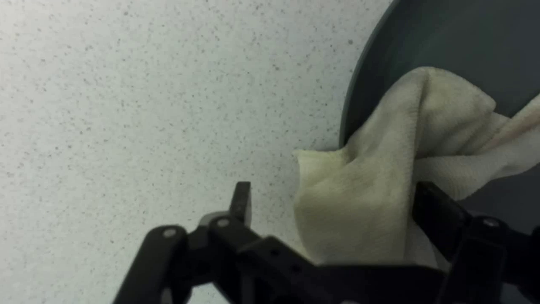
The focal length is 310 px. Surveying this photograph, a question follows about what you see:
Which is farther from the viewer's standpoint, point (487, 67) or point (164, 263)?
point (487, 67)

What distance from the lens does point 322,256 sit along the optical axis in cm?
15.6

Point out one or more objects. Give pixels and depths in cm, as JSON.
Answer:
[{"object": "plate", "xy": [460, 38], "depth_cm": 18.9}, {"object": "towel", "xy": [354, 207], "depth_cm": 15.2}]

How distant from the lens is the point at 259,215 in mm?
237

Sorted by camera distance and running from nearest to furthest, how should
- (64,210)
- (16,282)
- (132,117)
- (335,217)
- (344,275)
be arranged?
1. (344,275)
2. (335,217)
3. (132,117)
4. (64,210)
5. (16,282)

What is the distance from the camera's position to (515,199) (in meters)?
0.220

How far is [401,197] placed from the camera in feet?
0.486

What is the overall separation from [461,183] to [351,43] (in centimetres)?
10.5

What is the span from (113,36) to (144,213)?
128 mm

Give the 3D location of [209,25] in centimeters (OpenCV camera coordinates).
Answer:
(-3.9, -8.0, 19.4)

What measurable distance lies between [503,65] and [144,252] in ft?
0.735

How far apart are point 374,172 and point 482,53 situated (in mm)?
112

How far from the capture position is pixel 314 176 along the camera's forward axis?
18.5 cm

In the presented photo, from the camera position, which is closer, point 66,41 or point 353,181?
point 353,181

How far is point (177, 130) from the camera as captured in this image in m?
0.217

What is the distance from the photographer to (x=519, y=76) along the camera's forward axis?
0.636 feet

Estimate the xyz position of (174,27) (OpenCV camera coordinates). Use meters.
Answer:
(-0.061, -0.079, 0.195)

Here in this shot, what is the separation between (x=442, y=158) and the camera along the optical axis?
18.1 cm
